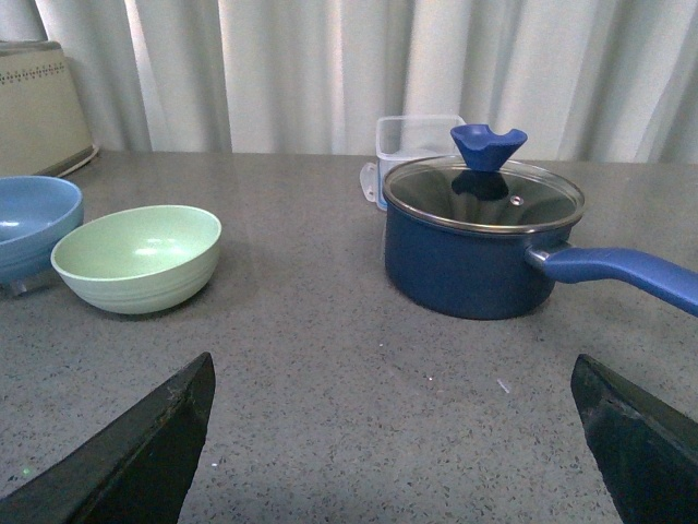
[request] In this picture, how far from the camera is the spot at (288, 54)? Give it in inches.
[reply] I'd say 28.3 in.
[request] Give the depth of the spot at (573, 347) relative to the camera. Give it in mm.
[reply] Roughly 339 mm from the viewpoint.
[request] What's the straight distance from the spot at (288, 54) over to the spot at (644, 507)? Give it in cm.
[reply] About 77.0 cm apart.
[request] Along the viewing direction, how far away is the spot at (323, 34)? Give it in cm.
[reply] Roughly 69.1 cm.
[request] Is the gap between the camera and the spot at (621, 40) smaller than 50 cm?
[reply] no
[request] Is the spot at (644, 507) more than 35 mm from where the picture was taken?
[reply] yes
